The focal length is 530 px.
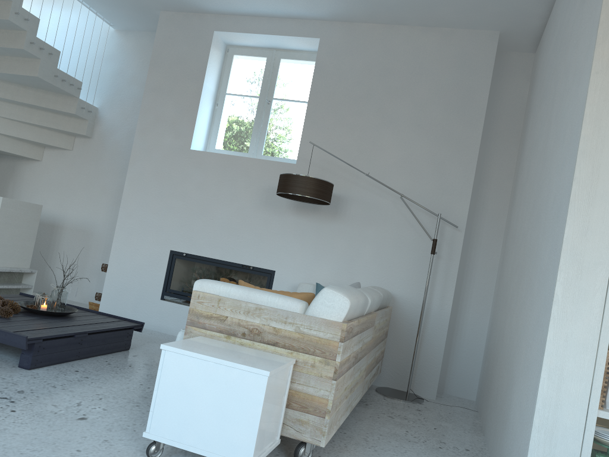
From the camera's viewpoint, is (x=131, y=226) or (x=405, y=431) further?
(x=131, y=226)

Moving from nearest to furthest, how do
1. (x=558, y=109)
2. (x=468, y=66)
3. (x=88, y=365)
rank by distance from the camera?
(x=558, y=109), (x=88, y=365), (x=468, y=66)

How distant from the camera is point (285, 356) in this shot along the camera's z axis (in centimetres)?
250

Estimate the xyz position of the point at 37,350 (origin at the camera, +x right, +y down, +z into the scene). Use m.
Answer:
(-1.62, 0.70, 3.19)

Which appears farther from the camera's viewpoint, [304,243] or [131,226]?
[131,226]

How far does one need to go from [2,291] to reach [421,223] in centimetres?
410

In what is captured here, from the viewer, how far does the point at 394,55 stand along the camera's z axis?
15.8ft

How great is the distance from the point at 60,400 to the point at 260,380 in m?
1.30

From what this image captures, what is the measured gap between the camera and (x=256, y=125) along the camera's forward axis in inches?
215

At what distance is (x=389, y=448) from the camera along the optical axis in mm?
2982

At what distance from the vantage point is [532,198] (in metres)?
3.31

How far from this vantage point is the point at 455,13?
4452mm

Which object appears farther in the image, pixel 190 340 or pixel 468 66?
pixel 468 66

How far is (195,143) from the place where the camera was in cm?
534

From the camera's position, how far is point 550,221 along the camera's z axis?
2.53m

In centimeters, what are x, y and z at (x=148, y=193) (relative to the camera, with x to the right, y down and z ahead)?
(-158, -42, 534)

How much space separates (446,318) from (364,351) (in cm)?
150

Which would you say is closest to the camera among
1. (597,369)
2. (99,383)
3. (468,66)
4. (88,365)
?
(597,369)

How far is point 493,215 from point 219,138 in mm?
2854

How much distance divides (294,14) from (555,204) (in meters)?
3.46

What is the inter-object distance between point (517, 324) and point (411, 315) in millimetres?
1596

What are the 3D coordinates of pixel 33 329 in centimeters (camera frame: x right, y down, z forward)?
(-172, 60, 335)

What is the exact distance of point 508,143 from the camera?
4866 mm
